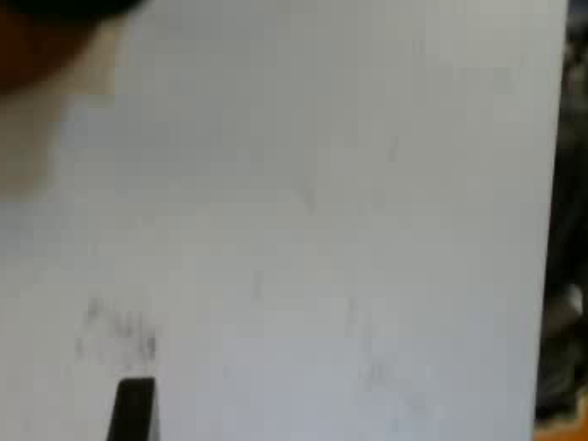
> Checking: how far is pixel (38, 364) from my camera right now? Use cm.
42.2 cm
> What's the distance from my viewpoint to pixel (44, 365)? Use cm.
42.2 cm
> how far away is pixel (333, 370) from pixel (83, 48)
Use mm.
185 mm
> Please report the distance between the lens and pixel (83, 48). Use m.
0.465 m
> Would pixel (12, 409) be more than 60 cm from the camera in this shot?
nope
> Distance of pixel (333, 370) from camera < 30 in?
yep
